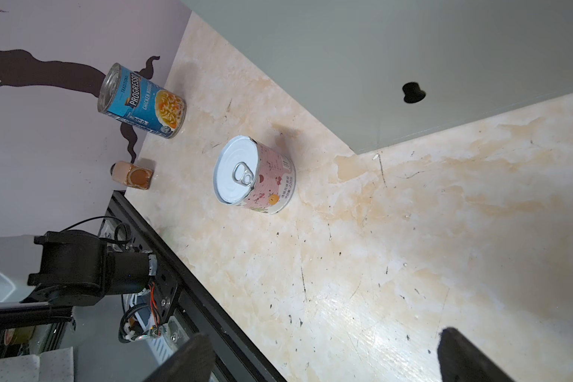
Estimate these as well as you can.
Question: From the tips of the fingers, how far is it to the pink-labelled short can at (253,180)? Tell me briefly.
Answer: Approximately 190 mm.

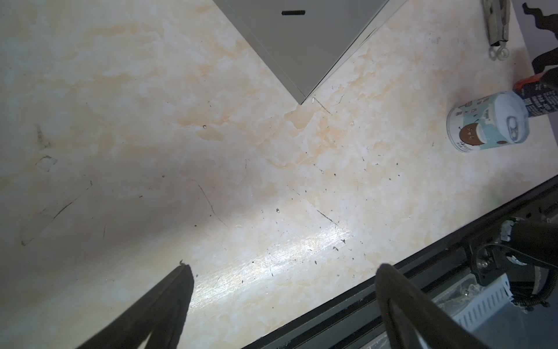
Question: From the tips of the fingers, how far is it to the pale-lidded can at (489,122)? Tell me briefly.
Answer: Approximately 364 mm.

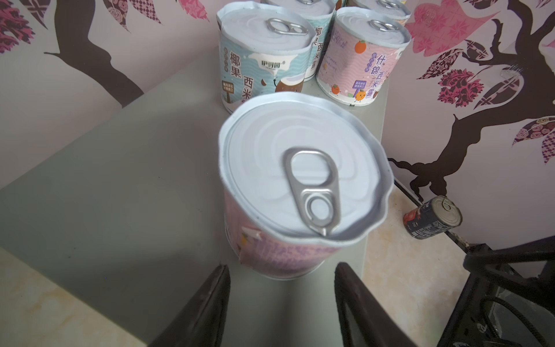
Question: From the tips of the fingers, how far is it to the pink-labelled can at (368,42)? Tell me briefly.
Answer: Approximately 183 mm.

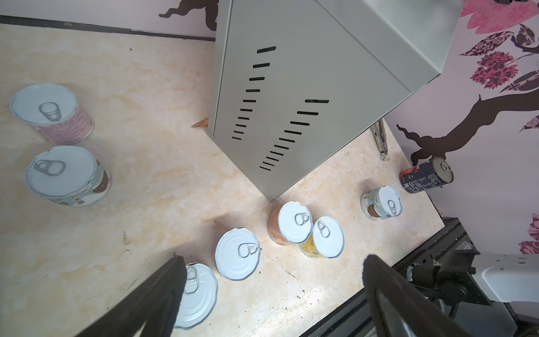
Question: From the tips of the fingers, how far is it to the pink-labelled can at (53,120)? Tell me briefly.
Answer: Approximately 403 mm.

